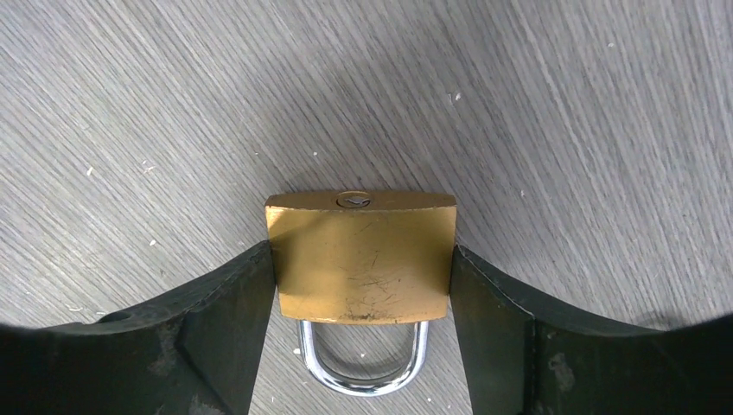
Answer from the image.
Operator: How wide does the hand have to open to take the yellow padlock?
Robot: Around 6 cm.
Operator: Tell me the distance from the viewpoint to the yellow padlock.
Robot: Around 13 cm.
